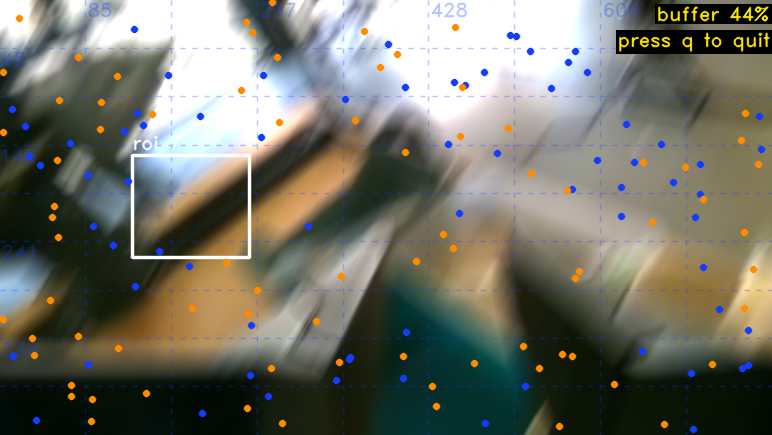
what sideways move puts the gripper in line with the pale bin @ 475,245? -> right: 6 cm
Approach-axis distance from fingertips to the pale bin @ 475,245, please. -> 32 cm
